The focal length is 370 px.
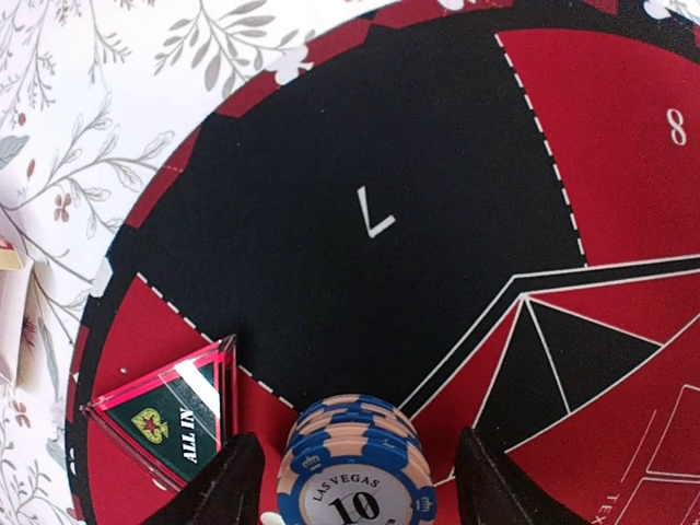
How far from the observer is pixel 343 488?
0.08 meters

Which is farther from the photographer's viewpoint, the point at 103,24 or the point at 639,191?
the point at 103,24

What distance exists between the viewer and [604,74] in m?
0.10

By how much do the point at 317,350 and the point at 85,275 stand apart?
9.0 cm

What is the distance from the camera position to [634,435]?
0.09 m

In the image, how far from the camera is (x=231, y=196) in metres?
0.11

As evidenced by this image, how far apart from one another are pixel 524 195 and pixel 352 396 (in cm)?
7.5

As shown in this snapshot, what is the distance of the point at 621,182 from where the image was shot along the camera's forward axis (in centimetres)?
9.5

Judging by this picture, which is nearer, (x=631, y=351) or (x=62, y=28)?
(x=631, y=351)

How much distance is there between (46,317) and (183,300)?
0.239 ft

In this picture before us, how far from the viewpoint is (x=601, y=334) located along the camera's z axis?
95 mm

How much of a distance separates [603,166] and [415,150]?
0.06 metres

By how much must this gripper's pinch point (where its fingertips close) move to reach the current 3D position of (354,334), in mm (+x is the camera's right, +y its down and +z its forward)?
(-1, -32, 8)

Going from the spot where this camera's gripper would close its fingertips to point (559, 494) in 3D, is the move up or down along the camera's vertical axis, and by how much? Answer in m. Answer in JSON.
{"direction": "down", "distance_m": 0.026}

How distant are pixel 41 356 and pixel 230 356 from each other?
0.10 m

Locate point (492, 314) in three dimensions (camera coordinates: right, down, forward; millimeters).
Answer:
(39, 15, 98)

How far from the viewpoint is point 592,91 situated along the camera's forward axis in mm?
96

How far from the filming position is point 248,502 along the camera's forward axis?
8.2cm

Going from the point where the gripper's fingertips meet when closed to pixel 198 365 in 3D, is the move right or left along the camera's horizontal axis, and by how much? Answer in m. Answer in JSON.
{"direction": "left", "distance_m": 0.047}

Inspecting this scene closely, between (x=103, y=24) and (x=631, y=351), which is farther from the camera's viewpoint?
(x=103, y=24)

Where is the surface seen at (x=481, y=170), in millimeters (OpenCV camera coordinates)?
(37, -25, 99)

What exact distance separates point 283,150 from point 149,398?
0.292ft

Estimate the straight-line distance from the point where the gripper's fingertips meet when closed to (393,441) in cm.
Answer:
1.9

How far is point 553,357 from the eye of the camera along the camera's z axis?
0.10 metres

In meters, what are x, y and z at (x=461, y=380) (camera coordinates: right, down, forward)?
(0.031, 0.034, 0.099)
